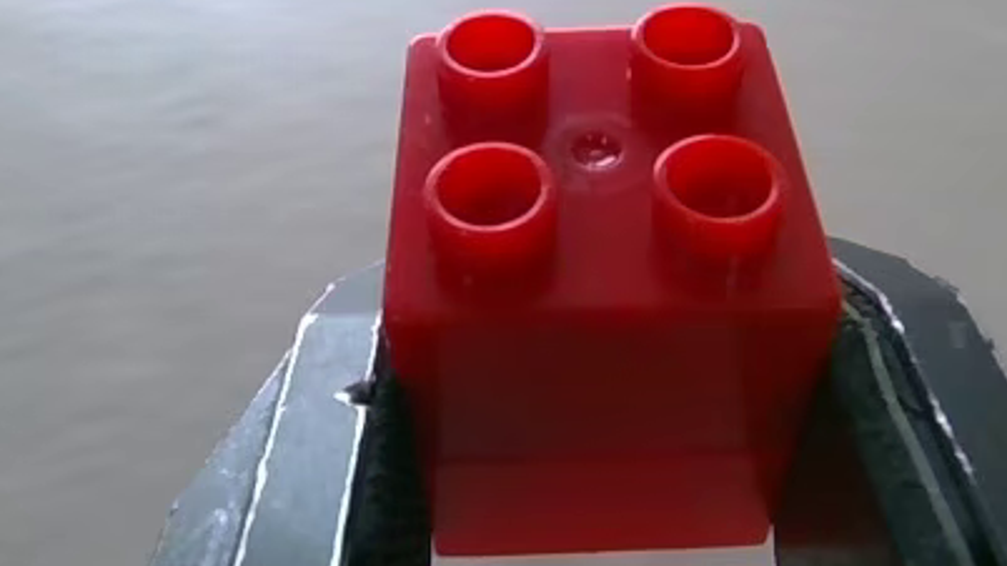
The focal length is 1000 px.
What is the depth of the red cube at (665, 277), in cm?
7.1
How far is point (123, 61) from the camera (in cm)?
17.5
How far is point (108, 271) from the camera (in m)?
0.14
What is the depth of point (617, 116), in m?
0.08
